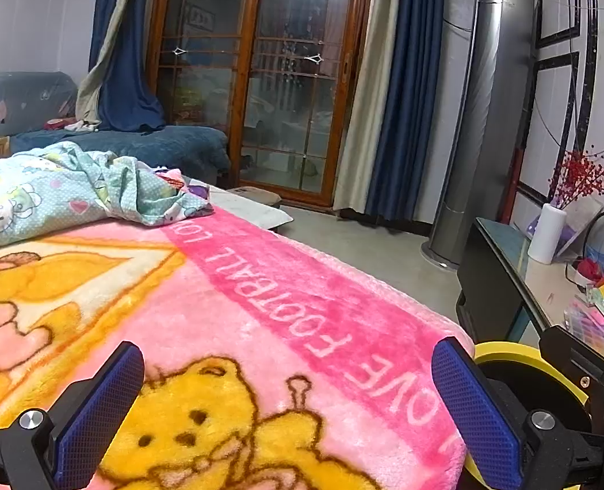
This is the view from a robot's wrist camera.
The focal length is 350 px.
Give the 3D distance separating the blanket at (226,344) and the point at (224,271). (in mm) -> 139 millimetres
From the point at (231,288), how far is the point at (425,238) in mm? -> 2095 millimetres
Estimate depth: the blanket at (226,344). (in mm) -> 312 millimetres
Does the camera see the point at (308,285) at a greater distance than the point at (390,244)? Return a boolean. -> false
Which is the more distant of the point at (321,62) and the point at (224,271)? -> the point at (321,62)
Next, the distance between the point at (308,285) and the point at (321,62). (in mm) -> 2318 millimetres
